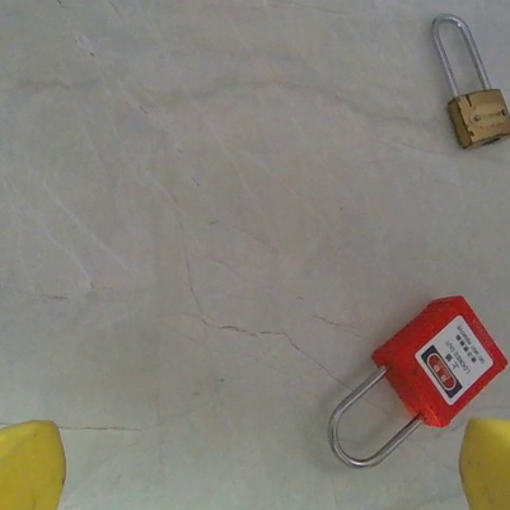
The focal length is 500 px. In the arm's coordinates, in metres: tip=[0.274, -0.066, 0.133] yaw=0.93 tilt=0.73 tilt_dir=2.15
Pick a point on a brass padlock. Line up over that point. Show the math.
Brass padlock: at (481, 116)
Spot straight below the gripper: (175, 405)
Gap right in the image ~ 0.146 m
Gap up in the image ~ 0.139 m
Image right, in the arm's axes = (cos(yaw), sin(yaw)) = (cos(0.93), sin(0.93)) = (0.598, 0.802)
Image up, in the arm's axes = (-sin(yaw), cos(yaw)) = (-0.802, 0.598)
Move = gap right * image right + gap up * image up = 0.146 * (0.598, 0.802) + 0.139 * (-0.802, 0.598) = (-0.024, 0.200) m
New position = tip + move = (0.274, -0.066) + (-0.024, 0.200) = (0.250, 0.134) m
Length of the move = sqrt((-0.024)**2 + 0.200**2) = 0.201 m
Already lined up (within 0.02 m)? 0.201 >= 0.02, so no
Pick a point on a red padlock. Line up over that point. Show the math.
Red padlock: at (440, 359)
Spot straight below the gripper: (175, 405)
Gap right in the image ~ 0.108 m
Gap up in the image ~ 0.019 m
Image right, in the arm's axes = (cos(yaw), sin(yaw)) = (cos(0.93), sin(0.93)) = (0.598, 0.802)
Image up, in the arm's axes = (-sin(yaw), cos(yaw)) = (-0.802, 0.598)
Move = gap right * image right + gap up * image up = 0.108 * (0.598, 0.802) + 0.019 * (-0.802, 0.598) = (0.049, 0.098) m
New position = tip + move = (0.274, -0.066) + (0.049, 0.098) = (0.323, 0.032) m
Length of the move = sqrt(0.049**2 + 0.098**2) = 0.110 m
Already lined up (within 0.02 m)? 0.110 >= 0.02, so no
